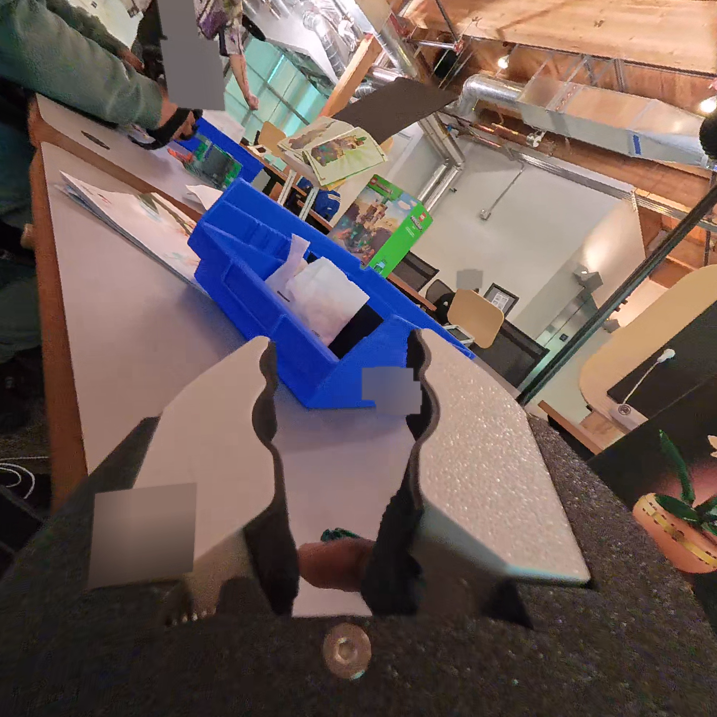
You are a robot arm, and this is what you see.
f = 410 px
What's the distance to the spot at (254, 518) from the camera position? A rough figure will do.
The camera is 7 cm from the spot at (254, 518).

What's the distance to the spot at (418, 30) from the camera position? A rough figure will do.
The camera is 510 cm from the spot at (418, 30).

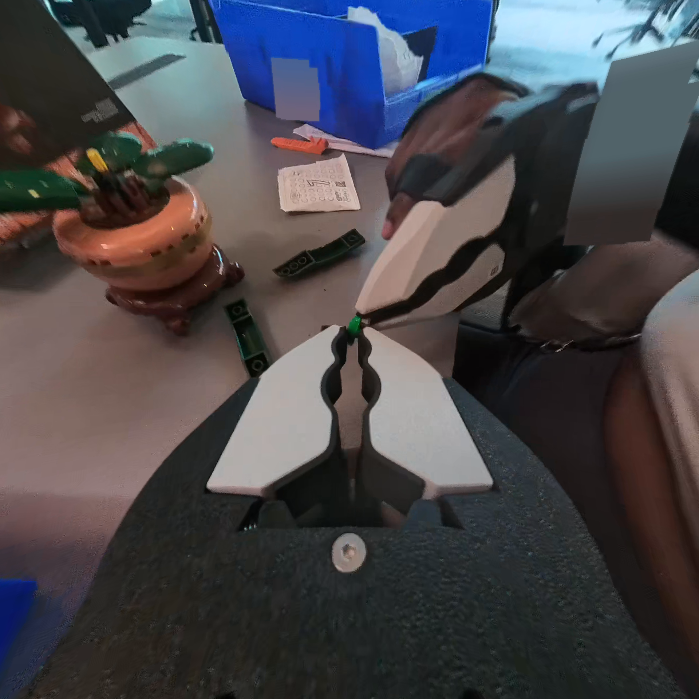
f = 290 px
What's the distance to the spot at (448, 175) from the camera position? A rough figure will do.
The camera is 12 cm from the spot at (448, 175).

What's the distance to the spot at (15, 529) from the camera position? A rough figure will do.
The camera is 14 cm from the spot at (15, 529).

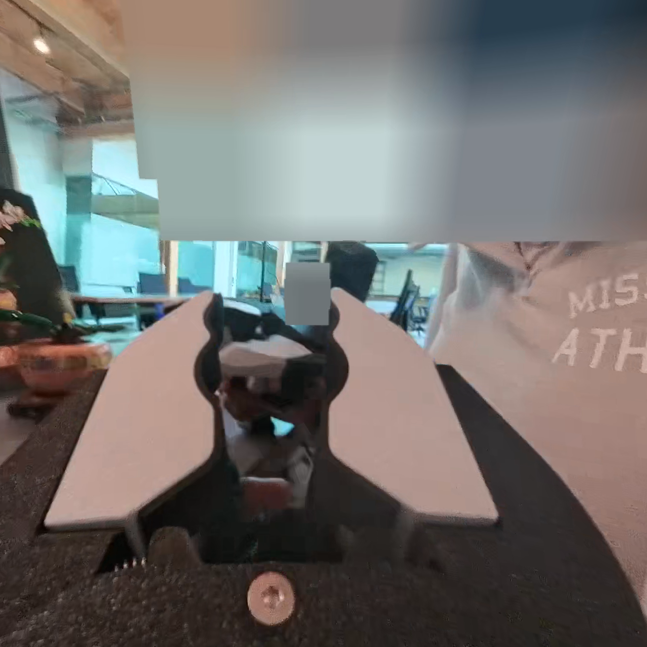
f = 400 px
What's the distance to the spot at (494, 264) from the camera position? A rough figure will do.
The camera is 27 cm from the spot at (494, 264).

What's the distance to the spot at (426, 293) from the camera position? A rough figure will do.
The camera is 460 cm from the spot at (426, 293).

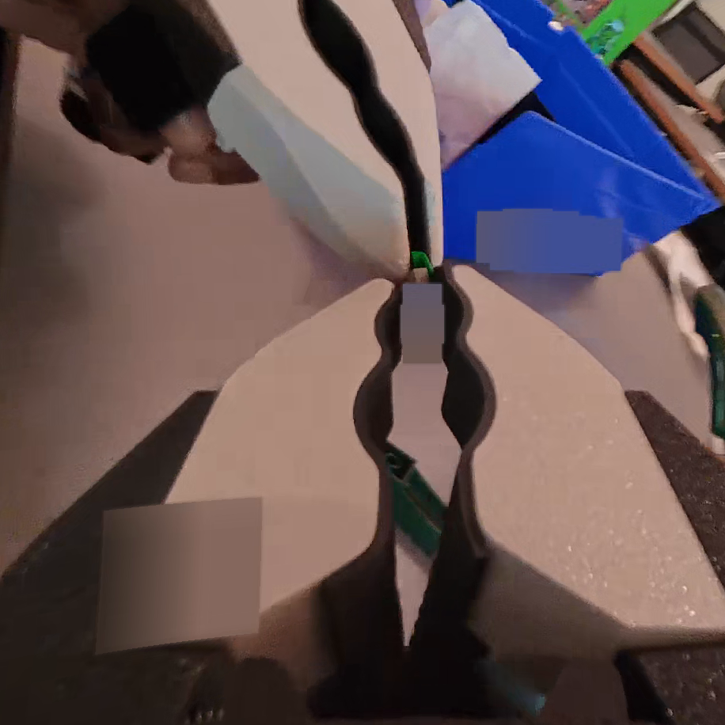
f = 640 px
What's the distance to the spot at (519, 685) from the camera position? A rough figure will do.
The camera is 20 cm from the spot at (519, 685).

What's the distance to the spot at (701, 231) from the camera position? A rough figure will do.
The camera is 189 cm from the spot at (701, 231).

